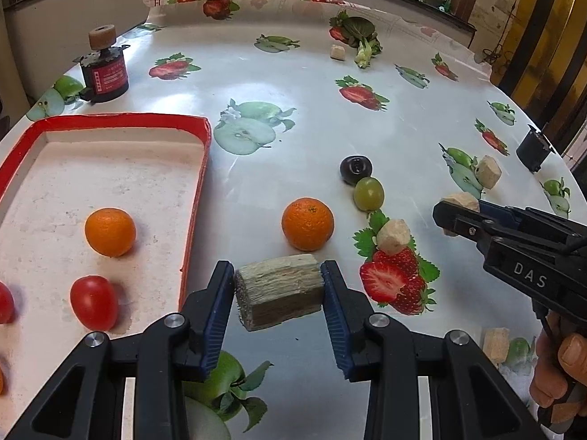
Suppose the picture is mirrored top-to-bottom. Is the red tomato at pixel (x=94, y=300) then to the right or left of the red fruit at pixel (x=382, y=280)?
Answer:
Left
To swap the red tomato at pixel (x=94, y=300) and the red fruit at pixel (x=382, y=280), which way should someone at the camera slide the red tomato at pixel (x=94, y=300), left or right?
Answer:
Right
